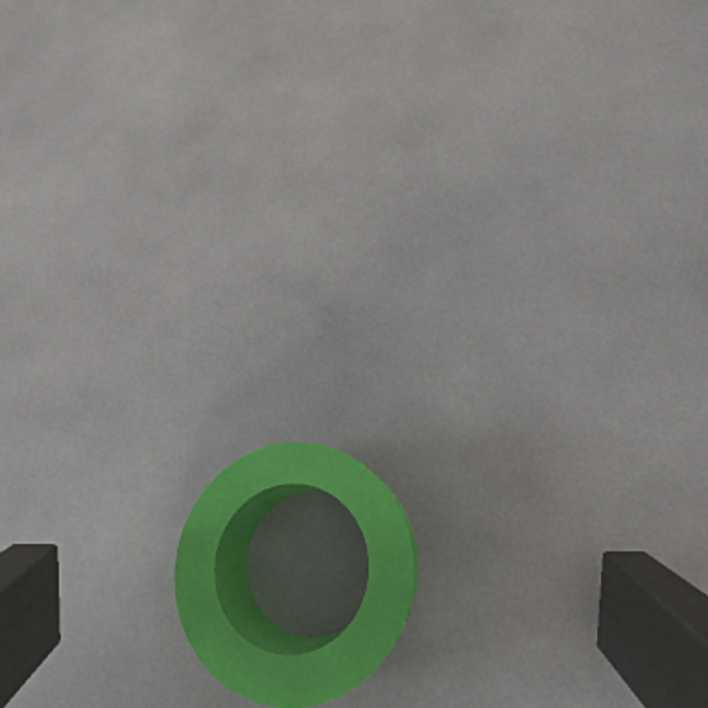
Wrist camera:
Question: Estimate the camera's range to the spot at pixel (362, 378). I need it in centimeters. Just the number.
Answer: 13.5

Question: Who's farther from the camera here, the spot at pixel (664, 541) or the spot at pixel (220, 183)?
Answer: spot at pixel (220, 183)

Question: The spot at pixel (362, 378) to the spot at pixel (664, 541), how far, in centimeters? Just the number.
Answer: 7.6

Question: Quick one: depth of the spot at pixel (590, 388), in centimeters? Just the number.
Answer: 12.5

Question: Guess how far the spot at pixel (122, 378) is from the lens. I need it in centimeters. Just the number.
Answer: 14.6

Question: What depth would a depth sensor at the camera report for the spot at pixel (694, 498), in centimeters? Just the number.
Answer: 11.3

